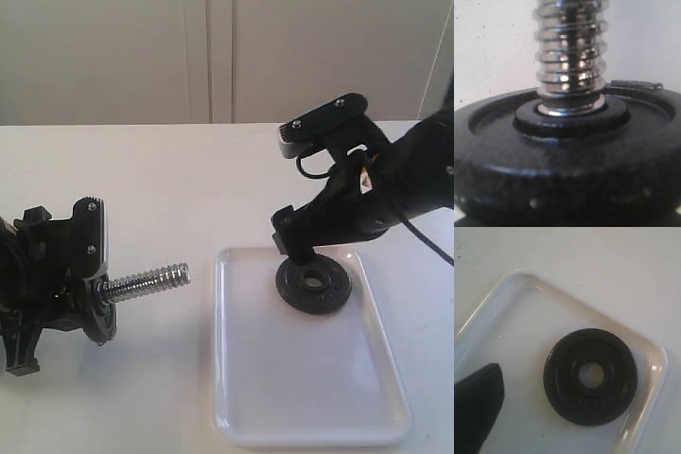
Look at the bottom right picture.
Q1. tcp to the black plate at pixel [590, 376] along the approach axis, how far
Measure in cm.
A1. Close to 10.1 centimetres.

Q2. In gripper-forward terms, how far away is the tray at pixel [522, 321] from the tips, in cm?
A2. About 13.7 centimetres.

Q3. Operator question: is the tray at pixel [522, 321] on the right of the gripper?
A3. nope

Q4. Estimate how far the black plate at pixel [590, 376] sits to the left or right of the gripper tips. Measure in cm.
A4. Should be 0.9 centimetres left.

